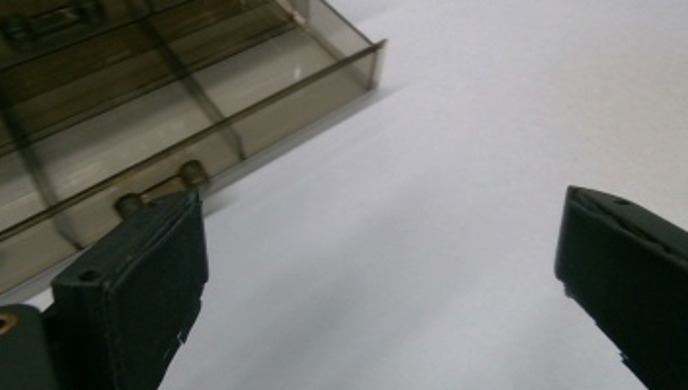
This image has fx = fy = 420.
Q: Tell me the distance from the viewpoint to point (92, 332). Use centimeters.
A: 6.1
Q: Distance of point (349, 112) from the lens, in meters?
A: 0.207
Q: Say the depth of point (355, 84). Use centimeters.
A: 20.0
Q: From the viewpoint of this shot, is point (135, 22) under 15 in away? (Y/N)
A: Y
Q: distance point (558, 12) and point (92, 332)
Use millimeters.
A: 293
